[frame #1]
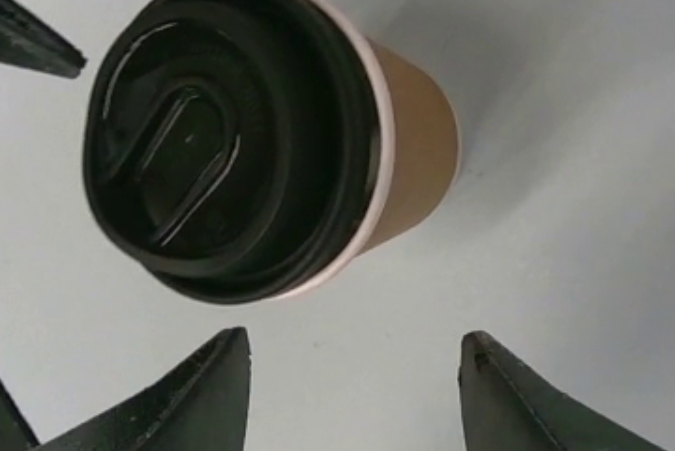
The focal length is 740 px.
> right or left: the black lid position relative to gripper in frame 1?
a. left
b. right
a
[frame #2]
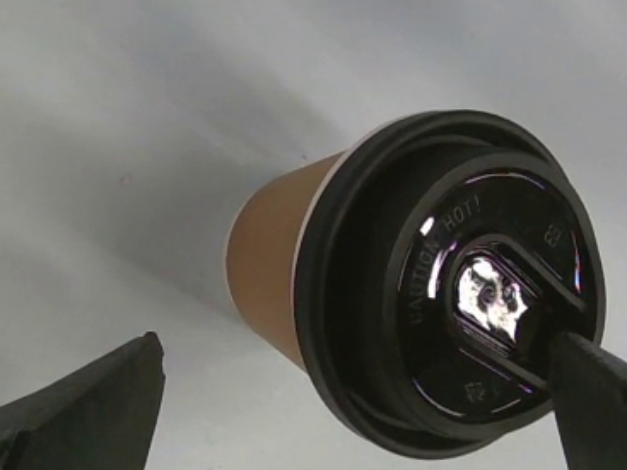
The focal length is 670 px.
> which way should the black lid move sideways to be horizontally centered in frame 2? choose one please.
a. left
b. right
a
